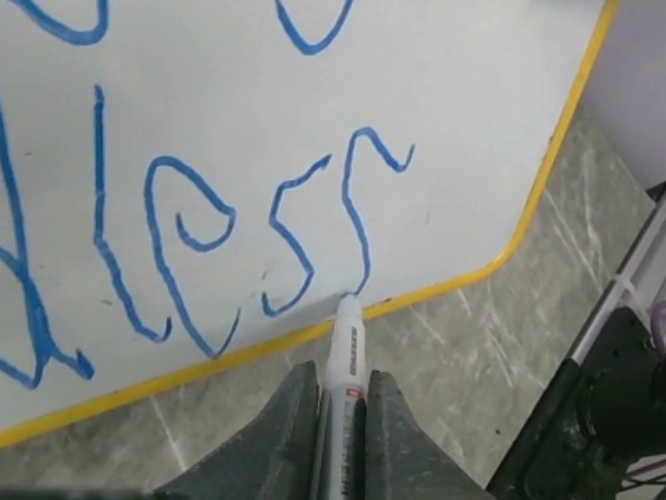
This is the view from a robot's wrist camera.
**Estimate the real-world distance between the spot at pixel (214, 293) and the spot at pixel (41, 137).**
0.063m

**The spot at pixel (461, 61) — depth?**
0.186m

**Along the viewing direction, how far away is the spot at pixel (214, 293)?**
0.180m

**distance from camera to the spot at pixel (512, 472)?**
0.402m

